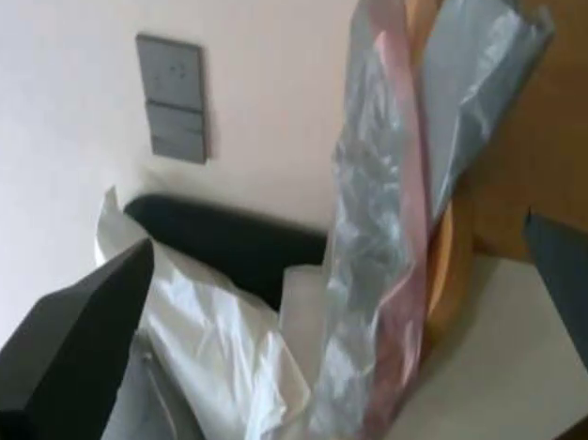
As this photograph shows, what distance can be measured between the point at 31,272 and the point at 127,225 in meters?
0.454

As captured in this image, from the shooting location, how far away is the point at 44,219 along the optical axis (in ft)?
3.008

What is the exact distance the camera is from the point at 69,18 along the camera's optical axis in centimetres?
60.0

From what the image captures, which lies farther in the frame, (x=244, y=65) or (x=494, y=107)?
(x=244, y=65)

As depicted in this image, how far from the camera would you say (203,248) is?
0.803m

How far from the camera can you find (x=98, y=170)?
0.793 m

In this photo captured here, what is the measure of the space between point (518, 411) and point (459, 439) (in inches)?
2.86

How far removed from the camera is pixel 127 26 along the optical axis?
1.950 feet

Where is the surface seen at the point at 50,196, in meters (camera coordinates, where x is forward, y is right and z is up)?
(0.864, -0.456, 0.034)

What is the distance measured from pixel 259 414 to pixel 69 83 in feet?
1.507

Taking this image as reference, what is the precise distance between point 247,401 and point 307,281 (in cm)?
17.4

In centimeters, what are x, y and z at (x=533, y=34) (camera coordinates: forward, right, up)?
(19.4, 10.5, 6.1)

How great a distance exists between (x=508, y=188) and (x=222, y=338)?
0.566 m

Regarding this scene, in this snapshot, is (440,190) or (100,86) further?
(100,86)

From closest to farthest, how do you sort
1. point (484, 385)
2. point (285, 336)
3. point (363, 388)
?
point (363, 388) < point (484, 385) < point (285, 336)

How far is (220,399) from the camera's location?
2.404 ft

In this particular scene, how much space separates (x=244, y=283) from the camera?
0.814 metres

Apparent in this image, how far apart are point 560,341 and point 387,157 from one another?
5.46 inches

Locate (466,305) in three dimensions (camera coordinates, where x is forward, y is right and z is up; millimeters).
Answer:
(267, 101, -37)

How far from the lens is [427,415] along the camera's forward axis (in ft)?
1.257

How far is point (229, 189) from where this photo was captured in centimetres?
77.3

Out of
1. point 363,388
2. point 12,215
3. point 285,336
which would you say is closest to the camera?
point 363,388
